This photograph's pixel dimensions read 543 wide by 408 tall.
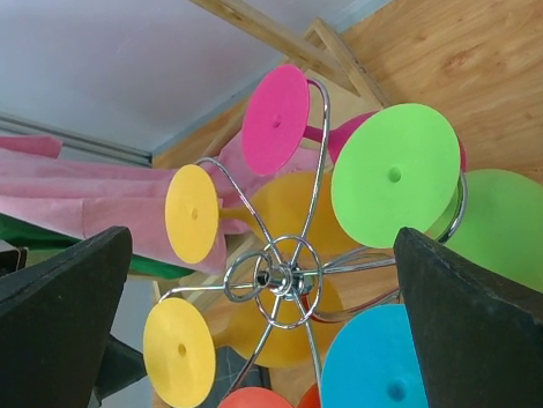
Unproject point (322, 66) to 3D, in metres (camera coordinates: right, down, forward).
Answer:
(0.070, -0.186, 0.599)

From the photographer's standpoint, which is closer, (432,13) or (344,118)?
(432,13)

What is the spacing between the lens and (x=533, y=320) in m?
0.074

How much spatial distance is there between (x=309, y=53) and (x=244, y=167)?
0.900 feet

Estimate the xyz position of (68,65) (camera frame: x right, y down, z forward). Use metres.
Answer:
(-0.365, -0.250, 0.801)

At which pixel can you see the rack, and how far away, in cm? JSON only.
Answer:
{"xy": [282, 279], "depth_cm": 27.5}

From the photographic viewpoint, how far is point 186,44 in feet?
2.547

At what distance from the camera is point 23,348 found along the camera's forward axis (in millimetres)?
91

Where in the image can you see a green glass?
(394,175)

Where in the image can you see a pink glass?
(275,120)

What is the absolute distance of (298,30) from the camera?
0.764m

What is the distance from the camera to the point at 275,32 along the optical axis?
0.529m

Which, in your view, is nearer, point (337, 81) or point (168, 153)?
point (337, 81)

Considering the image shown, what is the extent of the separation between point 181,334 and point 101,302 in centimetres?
20.3

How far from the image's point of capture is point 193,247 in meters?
0.346

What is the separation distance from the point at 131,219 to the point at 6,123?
60.5cm

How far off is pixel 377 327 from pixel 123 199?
14.50 inches

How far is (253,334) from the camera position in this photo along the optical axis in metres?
0.334

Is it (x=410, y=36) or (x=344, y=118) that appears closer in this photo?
(x=410, y=36)

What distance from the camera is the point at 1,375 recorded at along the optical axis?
8.4 centimetres
